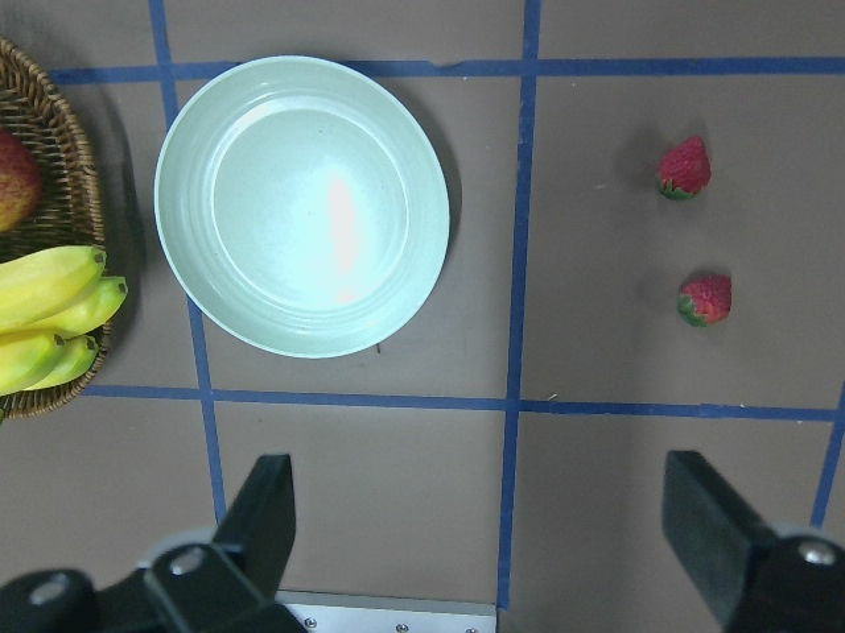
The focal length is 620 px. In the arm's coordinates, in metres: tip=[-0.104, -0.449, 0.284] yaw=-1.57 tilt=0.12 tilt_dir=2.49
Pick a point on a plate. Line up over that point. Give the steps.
Plate: pixel (304, 201)
Spot straight below the gripper: (487, 250)
Gap right in the picture ≈ -0.124 m
Gap up in the picture ≈ 0.036 m
Picture right, in the arm's axes = (cos(yaw), sin(yaw)) = (cos(-1.57), sin(-1.57)) = (0.001, -1.000)
Picture up, in the arm's axes = (-sin(yaw), cos(yaw)) = (1.000, 0.001)
Move = gap right * picture right + gap up * picture up = -0.124 * (0.001, -1.000) + 0.036 * (1.000, 0.001) = (0.036, 0.124) m
New position = tip + move = (-0.104, -0.449) + (0.036, 0.124) = (-0.068, -0.325) m
Distance to move = sqrt(0.036^2 + 0.124^2) = 0.129 m
Already lined up (within 0.02 m)? 0.129 >= 0.02, so no
